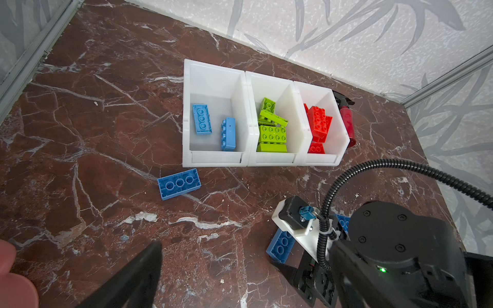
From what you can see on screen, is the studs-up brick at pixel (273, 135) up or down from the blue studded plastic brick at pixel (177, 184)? up
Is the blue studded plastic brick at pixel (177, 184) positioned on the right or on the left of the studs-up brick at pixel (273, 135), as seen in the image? left
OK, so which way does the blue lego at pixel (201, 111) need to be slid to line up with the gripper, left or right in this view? right
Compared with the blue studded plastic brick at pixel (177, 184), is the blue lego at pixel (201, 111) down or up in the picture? up
